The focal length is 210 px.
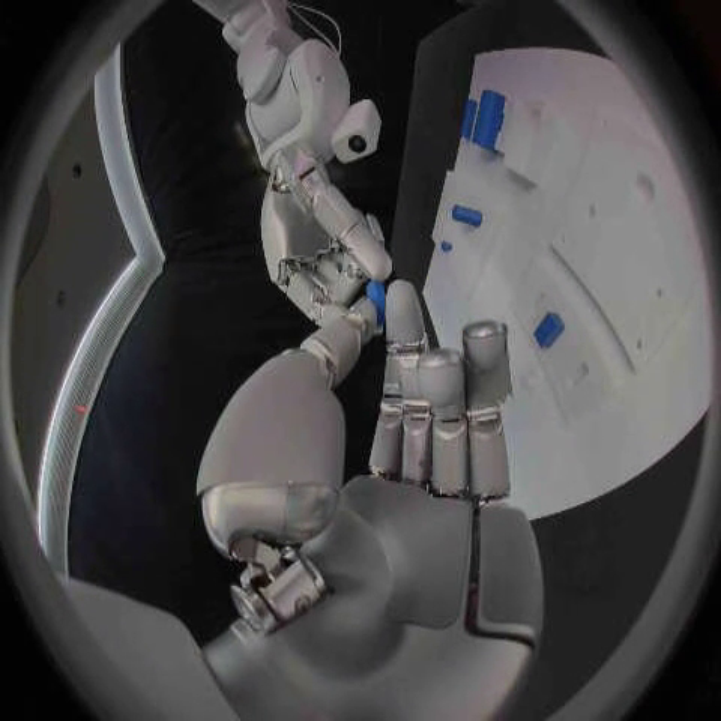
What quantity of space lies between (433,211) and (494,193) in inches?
8.82

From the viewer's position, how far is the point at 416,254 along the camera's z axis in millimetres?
525

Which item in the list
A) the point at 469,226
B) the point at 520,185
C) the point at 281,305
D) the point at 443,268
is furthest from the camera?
the point at 281,305

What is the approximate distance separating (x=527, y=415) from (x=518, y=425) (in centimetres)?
1.7

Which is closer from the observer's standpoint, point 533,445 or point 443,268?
point 533,445

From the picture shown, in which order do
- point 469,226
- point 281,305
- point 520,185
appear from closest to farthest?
point 520,185, point 469,226, point 281,305

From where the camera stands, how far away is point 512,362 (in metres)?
0.192

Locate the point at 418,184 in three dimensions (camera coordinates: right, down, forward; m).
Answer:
(0.145, -0.374, 0.454)

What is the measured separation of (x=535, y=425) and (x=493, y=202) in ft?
0.691

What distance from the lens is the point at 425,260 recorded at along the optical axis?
0.457 metres

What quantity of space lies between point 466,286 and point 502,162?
149mm

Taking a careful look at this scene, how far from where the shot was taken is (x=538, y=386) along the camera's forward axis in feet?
0.504

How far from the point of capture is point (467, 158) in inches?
8.85

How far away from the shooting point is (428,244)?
431 mm

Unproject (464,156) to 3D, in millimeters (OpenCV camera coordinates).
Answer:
(156, -250, 231)

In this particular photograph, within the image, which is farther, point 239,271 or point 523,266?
point 239,271

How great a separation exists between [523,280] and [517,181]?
0.090 meters

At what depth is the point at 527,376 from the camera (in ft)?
0.551

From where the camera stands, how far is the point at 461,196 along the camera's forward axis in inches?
9.83

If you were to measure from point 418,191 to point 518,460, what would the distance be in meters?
0.530

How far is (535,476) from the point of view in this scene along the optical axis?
0.148 metres

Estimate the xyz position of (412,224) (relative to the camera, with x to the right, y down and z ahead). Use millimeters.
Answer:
(143, -318, 538)

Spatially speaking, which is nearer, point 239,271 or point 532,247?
point 532,247
